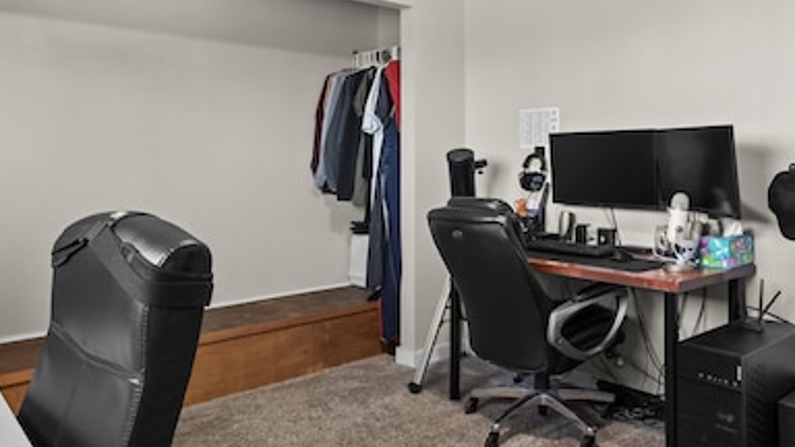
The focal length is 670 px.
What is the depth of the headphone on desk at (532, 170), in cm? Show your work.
Edge pixels: (536, 146), (536, 193)
Real size ≈ 26.0 cm
Size in pixels = 193 − 146 = 47 px
Depth = focal length × real size ÷ size in pixels = 670 × 26.0 ÷ 47 = 370.6 cm
